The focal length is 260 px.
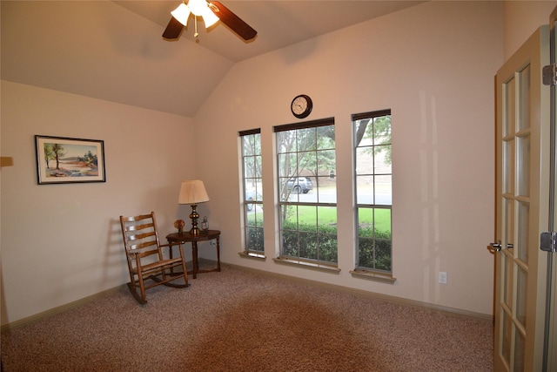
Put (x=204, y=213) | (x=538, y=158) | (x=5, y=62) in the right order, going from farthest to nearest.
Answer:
(x=204, y=213) → (x=5, y=62) → (x=538, y=158)

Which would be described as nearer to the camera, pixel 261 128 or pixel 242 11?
pixel 242 11

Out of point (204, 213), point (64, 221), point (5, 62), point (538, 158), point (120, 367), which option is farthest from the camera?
point (204, 213)

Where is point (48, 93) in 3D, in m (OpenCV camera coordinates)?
(-2.50, -1.00, 2.83)

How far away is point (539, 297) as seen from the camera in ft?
4.13

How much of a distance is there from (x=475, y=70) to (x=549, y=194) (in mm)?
1653

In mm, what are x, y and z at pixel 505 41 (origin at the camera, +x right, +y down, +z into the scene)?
(1923, -1225, 2209)

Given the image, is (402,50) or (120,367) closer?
(120,367)

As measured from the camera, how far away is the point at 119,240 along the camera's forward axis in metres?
3.47

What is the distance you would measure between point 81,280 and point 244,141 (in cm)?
271

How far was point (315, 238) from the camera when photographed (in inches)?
138

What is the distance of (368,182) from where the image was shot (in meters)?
3.04

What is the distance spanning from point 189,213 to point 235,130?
1.61 metres

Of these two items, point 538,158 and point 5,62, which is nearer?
point 538,158

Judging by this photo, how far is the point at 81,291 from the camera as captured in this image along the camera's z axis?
3.08 meters

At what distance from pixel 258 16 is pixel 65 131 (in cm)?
251

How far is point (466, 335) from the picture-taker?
88.3 inches

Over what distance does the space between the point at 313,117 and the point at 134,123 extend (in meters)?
2.49

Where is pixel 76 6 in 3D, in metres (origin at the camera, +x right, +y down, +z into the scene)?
(-1.83, -1.62, 2.36)

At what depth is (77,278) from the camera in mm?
3047

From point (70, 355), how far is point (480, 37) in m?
4.47

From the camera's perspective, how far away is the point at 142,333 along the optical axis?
2438 millimetres

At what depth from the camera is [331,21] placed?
2.84 metres
